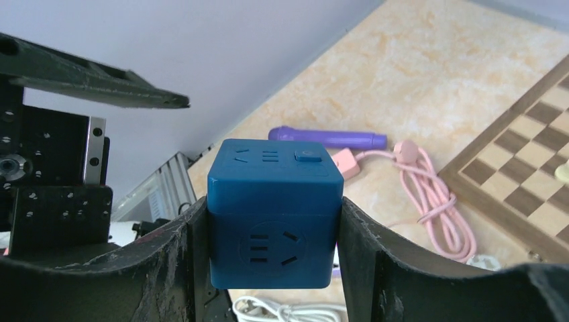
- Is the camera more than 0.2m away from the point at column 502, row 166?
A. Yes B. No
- A
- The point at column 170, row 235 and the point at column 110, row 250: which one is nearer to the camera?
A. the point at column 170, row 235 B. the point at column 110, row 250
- A
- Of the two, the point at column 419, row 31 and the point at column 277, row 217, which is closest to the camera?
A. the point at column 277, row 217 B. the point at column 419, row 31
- A
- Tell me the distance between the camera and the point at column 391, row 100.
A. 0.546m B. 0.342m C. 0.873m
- A
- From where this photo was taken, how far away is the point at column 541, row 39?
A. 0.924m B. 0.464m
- B
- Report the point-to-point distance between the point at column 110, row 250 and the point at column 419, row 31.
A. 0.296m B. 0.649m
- B
